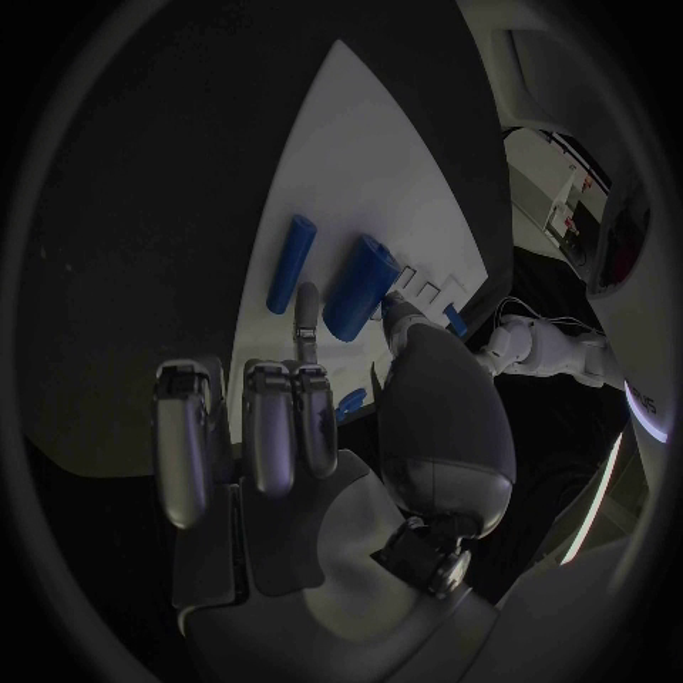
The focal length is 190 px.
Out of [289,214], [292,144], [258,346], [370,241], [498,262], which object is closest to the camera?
[292,144]

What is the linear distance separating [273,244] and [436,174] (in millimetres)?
127

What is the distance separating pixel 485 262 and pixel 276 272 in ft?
1.10

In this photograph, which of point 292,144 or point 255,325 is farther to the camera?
point 255,325

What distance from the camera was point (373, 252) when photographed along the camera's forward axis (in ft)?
0.38

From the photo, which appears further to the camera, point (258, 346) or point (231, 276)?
point (258, 346)

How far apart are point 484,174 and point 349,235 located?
159 millimetres

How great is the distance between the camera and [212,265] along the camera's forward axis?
0.320 ft

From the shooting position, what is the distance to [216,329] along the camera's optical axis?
0.423 feet

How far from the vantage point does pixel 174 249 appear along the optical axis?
0.08 metres

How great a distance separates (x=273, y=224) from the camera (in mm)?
96

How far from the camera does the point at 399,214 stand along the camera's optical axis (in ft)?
0.42

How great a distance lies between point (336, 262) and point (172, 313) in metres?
0.12

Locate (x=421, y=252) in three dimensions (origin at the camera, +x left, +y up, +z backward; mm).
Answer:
(-82, 69, -169)

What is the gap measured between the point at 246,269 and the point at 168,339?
7.7 centimetres

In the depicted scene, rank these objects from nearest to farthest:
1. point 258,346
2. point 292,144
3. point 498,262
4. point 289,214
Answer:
point 292,144, point 289,214, point 258,346, point 498,262

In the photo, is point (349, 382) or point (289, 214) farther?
point (349, 382)

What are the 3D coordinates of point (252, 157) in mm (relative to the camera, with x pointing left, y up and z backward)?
(41, 71, -72)

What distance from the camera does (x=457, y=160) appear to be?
0.365 feet

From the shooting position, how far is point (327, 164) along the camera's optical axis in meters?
0.09

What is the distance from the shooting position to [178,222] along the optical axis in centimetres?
7.3

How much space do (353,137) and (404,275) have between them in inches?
4.09

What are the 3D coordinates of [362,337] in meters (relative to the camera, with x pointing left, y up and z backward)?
(-0.030, 0.003, -0.229)
